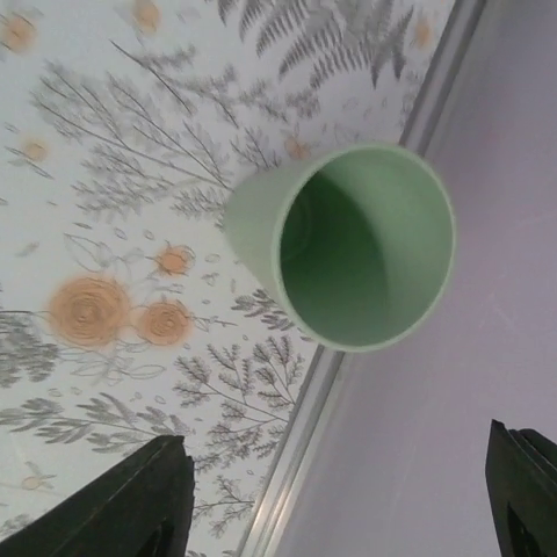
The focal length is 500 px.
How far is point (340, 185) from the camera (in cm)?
28.4
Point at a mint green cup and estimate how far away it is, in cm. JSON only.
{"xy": [337, 221], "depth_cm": 30.1}
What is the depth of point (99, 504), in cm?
6.5
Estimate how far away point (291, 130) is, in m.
0.313
